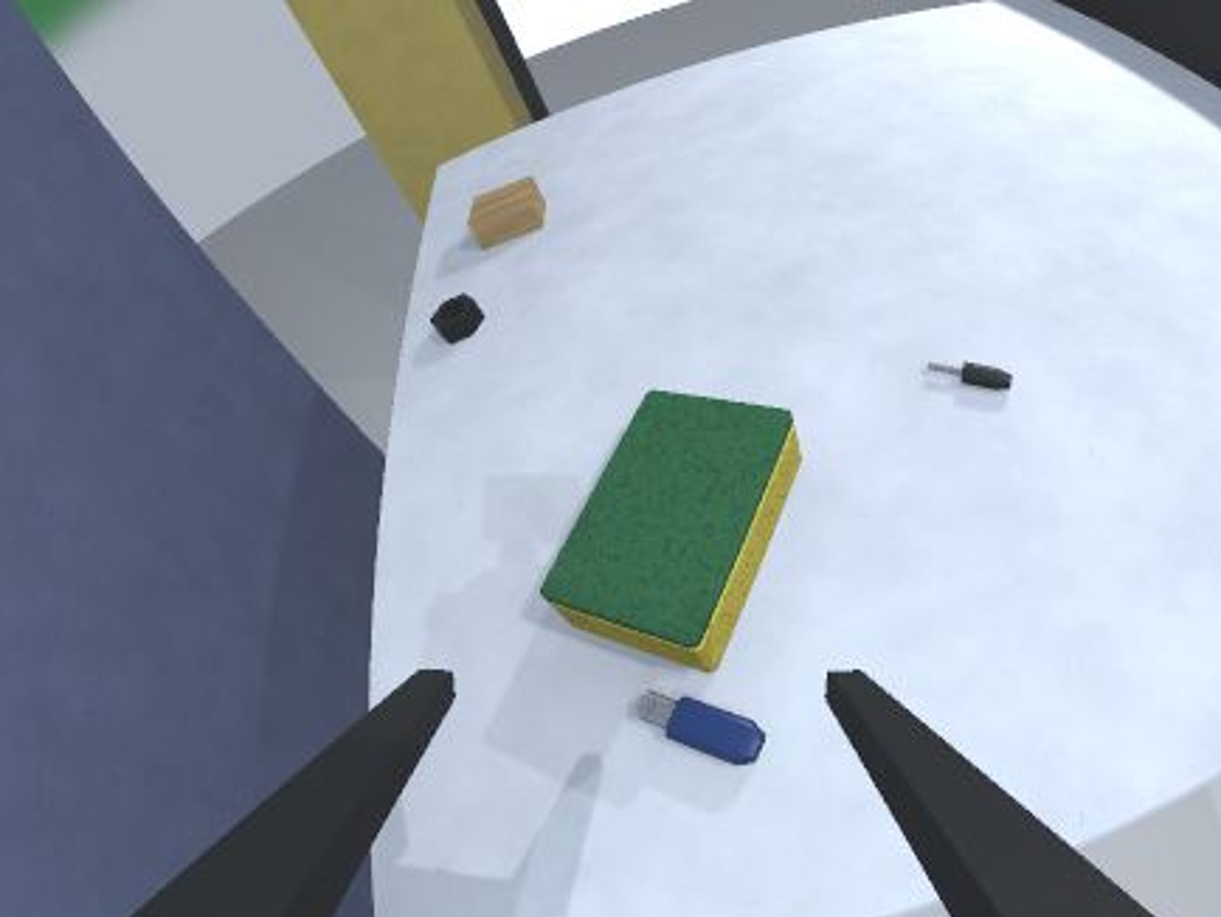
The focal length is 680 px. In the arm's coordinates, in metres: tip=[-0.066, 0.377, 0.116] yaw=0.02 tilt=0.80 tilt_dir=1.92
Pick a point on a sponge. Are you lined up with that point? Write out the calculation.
Sponge: at (676, 527)
Spot straight below the gripper: (767, 804)
Offset right in the image ≈ -0.022 m
Offset up in the image ≈ 0.105 m
Image right, in the arm's axes = (cos(yaw), sin(yaw)) = (cos(0.02), sin(0.02)) = (1.000, 0.020)
Image up, in the arm's axes = (-sin(yaw), cos(yaw)) = (-0.020, 1.000)
Move = offset right × image right + offset up × image up = -0.022 × (1.000, 0.020) + 0.105 × (-0.020, 1.000) = (-0.024, 0.105) m
Goal = tip + move = (-0.066, 0.377) + (-0.024, 0.105) = (-0.090, 0.482) m
Length of the move = √((-0.024)² + 0.105²) = 0.108 m
Lined up (within 0.02 m)? 0.108 ≥ 0.02, so no
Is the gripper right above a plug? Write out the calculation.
Plug: at (704, 727)
Spot straight below the gripper: (767, 804)
Offset right in the image ≈ -0.019 m
Offset up in the image ≈ 0.029 m
Image right, in the arm's axes = (cos(yaw), sin(yaw)) = (cos(0.02), sin(0.02)) = (1.000, 0.020)
Image up, in the arm's axes = (-sin(yaw), cos(yaw)) = (-0.020, 1.000)
Move = offset right × image right + offset up × image up = -0.019 × (1.000, 0.020) + 0.029 × (-0.020, 1.000) = (-0.020, 0.029) m
Goal = tip + move = (-0.066, 0.377) + (-0.020, 0.029) = (-0.086, 0.406) m
Length of the move = √((-0.020)² + 0.029²) = 0.035 m
Lined up (within 0.02 m)? 0.035 ≥ 0.02, so no
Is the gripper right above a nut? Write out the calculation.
Nut: at (462, 322)
Spot straight below the gripper: (767, 804)
Offset right in the image ≈ -0.176 m
Offset up in the image ≈ 0.316 m
Image right, in the arm's axes = (cos(yaw), sin(yaw)) = (cos(0.02), sin(0.02)) = (1.000, 0.020)
Image up, in the arm's axes = (-sin(yaw), cos(yaw)) = (-0.020, 1.000)
Move = offset right × image right + offset up × image up = -0.176 × (1.000, 0.020) + 0.316 × (-0.020, 1.000) = (-0.182, 0.312) m
Goal = tip + move = (-0.066, 0.377) + (-0.182, 0.312) = (-0.248, 0.689) m
Length of the move = √((-0.182)² + 0.312²) = 0.361 m
Lined up (within 0.02 m)? 0.361 ≥ 0.02, so no
